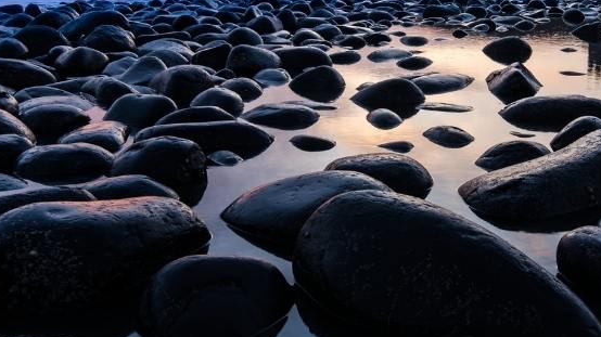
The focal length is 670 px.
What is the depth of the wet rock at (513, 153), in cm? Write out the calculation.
Opposite edges: (475, 164), (543, 144)
Actual size ≈ 31.7 cm
Size in pixels = sqrt((543 - 475)^2 + (164 - 144)^2) = 71 px
Distance = focal length * actual size / size in pixels = 670 * 31.7 / 71 = 299.1 cm
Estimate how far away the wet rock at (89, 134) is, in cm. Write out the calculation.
Opposite edges: (62, 136), (122, 148)
Actual size ≈ 30.4 cm
Size in pixels = sqrt((122 - 62)^2 + (148 - 136)^2) = 61 px
Distance = focal length * actual size / size in pixels = 670 * 30.4 / 61 = 333.9 cm
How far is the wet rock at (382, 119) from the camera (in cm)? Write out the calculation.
Opposite edges: (366, 119), (402, 119)
Actual size ≈ 20.4 cm
Size in pixels = 402 - 366 = 36 px
Distance = focal length * actual size / size in pixels = 670 * 20.4 / 36 = 379.7 cm
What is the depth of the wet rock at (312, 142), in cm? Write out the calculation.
Opposite edges: (289, 140), (334, 147)
Actual size ≈ 22.7 cm
Size in pixels = sqrt((334 - 289)^2 + (147 - 140)^2) = 46 px
Distance = focal length * actual size / size in pixels = 670 * 22.7 / 46 = 330.6 cm
